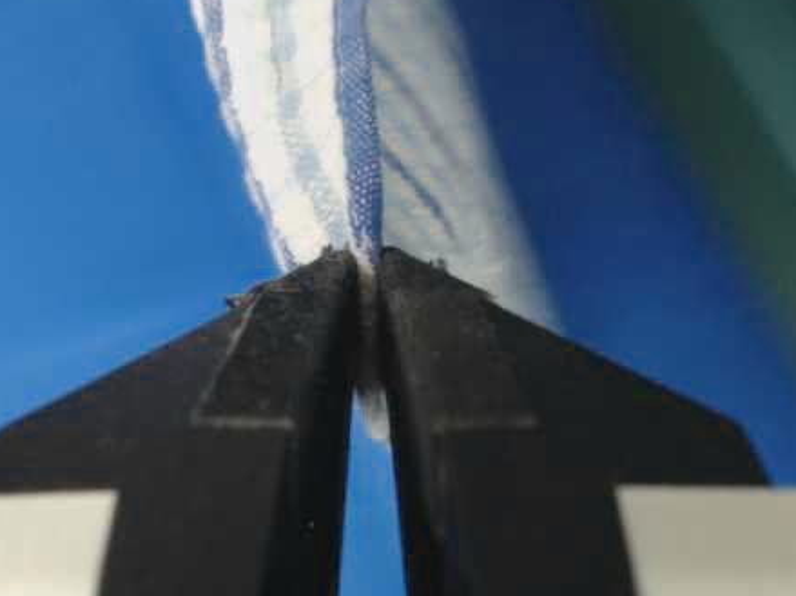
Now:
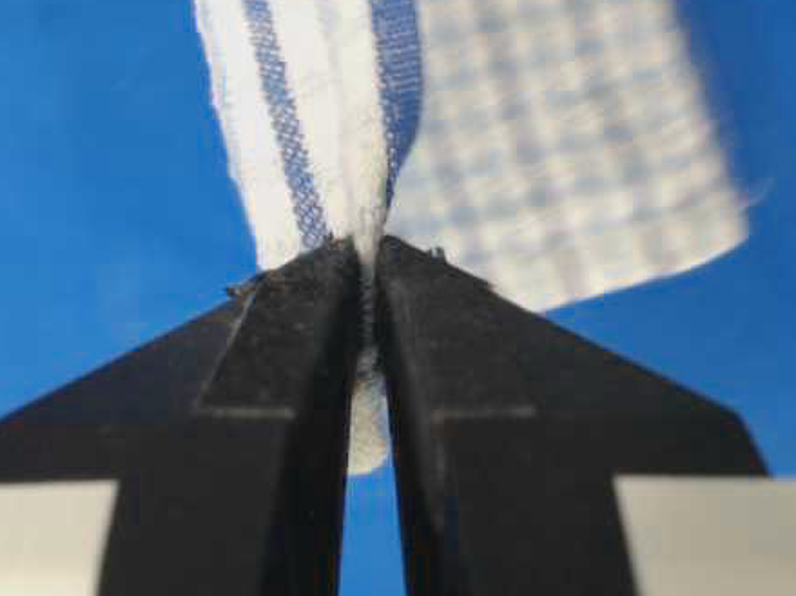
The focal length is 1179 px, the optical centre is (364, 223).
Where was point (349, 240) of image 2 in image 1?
moved
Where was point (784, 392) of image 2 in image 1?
out of view
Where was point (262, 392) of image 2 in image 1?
on the gripper
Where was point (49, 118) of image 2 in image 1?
out of view
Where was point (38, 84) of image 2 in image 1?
out of view
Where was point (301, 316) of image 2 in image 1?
on the gripper
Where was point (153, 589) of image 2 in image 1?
on the gripper
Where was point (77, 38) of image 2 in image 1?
out of view
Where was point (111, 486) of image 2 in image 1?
on the gripper
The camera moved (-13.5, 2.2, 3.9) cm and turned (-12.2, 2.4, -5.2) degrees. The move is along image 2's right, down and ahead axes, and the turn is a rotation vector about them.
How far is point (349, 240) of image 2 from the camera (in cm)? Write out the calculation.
In image 1: it moved, so can't triangulate
Estimated depth ≈ 14.5 cm
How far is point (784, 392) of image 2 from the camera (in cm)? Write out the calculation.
In image 1: out of view, so can't triangulate
Estimated depth ≈ 35.0 cm
